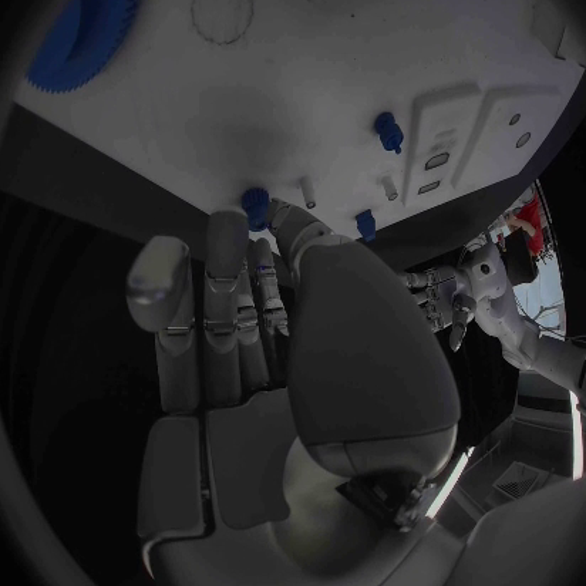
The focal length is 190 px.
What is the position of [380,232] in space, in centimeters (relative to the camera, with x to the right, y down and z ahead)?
(12.5, -6.8, 24.9)

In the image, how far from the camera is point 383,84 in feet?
0.223

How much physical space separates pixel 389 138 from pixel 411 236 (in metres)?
0.263

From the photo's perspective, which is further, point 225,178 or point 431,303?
point 431,303

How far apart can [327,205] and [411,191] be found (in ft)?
0.277

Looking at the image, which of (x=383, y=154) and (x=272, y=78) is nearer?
(x=272, y=78)

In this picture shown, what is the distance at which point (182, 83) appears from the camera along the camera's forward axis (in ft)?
0.173

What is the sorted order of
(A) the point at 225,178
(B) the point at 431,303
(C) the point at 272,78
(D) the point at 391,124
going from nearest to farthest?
(C) the point at 272,78
(D) the point at 391,124
(A) the point at 225,178
(B) the point at 431,303

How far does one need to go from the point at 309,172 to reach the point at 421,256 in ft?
1.605

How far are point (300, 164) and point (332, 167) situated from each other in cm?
2.4

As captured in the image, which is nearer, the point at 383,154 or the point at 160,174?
the point at 160,174

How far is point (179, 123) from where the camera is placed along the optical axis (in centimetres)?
6.8

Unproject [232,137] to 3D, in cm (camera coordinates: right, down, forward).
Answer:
(-3.3, -6.6, 8.5)

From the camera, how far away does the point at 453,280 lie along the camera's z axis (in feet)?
0.821

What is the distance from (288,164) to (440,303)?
0.300 metres

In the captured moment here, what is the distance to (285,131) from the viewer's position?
90 mm

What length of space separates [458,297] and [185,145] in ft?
1.187

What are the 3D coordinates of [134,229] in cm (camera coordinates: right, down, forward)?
(-13.5, -4.0, 12.6)

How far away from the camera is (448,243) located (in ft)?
1.332

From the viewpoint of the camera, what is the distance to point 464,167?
0.121 m

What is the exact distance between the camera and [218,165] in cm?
9.9

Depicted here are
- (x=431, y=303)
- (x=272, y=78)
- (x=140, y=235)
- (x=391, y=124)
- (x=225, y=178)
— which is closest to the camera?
(x=272, y=78)

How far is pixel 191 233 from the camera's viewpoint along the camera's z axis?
0.156 m
